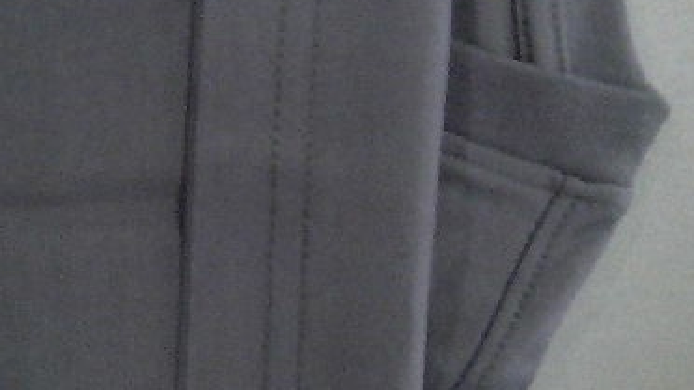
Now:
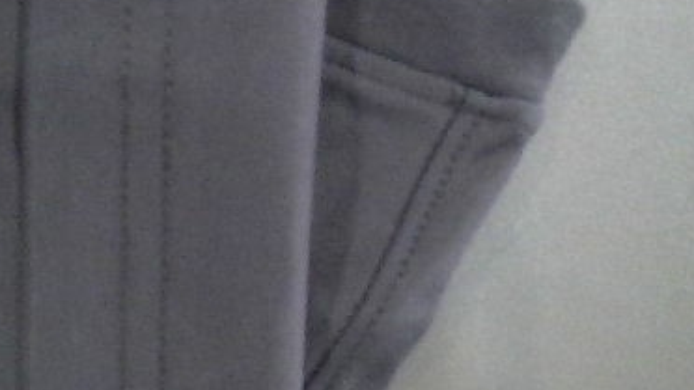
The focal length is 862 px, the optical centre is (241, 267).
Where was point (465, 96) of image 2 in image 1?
[564, 181]
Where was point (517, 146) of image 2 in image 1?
[610, 224]
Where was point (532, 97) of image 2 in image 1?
[623, 183]
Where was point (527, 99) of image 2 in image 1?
[618, 184]
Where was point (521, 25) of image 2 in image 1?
[613, 121]
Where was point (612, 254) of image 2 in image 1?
out of view
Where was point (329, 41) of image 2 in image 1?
[446, 137]
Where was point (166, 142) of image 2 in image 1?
[311, 224]
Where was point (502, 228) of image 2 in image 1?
[596, 295]
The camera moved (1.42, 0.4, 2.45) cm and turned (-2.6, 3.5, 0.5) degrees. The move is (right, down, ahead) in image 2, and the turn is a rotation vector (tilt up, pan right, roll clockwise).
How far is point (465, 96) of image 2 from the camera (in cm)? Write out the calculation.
In image 1: (564, 181)
Lens distortion: small
Without the rotation = (564, 181) rotated by (2.6, -3.5, -0.5) degrees = (506, 141)
Parallax in y = 141 - 96 = 45 px
Pixels from centre = 141 - 267 = -126 px
Depth = (focal length * move down - pixels from centre * move ahead) / parallax = (862 * 0.4 - (-126) * 2.45) / 45 = (344.8 - (-308.7)) / 45 = 653.5 / 45 = 14.5 cm
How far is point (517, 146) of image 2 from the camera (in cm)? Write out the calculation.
In image 1: (610, 224)
Lens distortion: small
Without the rotation = (610, 224) rotated by (2.6, -3.5, -0.5) degrees = (550, 183)
Parallax in y = 183 - 146 = 37 px
Pixels from centre = 183 - 267 = -84 px
Depth = (focal length * move down - pixels from centre * move ahead) / parallax = (862 * 0.4 - (-84) * 2.45) / 37 = (344.8 - (-205.8)) / 37 = 550.6 / 37 = 14.9 cm
